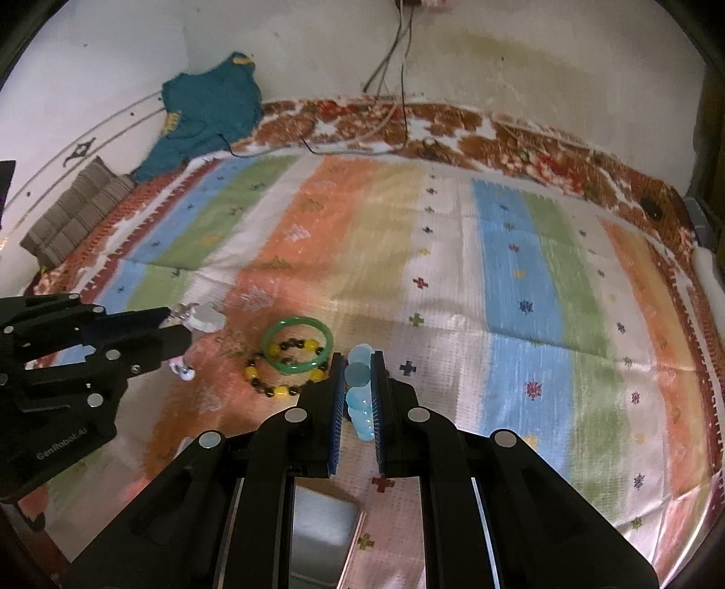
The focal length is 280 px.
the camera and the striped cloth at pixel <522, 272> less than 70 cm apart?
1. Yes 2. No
1. Yes
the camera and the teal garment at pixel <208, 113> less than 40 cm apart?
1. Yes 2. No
2. No
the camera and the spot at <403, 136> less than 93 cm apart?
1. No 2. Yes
2. Yes
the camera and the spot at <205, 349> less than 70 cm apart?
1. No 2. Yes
2. Yes
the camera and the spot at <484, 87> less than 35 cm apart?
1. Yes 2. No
2. No
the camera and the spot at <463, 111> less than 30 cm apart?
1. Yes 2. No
2. No
